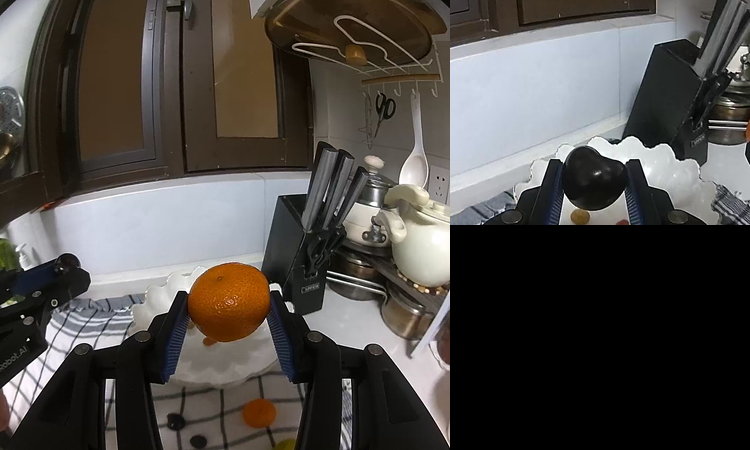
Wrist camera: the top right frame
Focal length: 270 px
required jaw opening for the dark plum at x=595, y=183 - 2.8 centimetres.
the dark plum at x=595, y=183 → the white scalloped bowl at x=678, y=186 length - 33.7 centimetres.
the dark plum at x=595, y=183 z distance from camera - 10.7 centimetres.
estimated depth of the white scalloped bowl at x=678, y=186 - 39.8 centimetres.
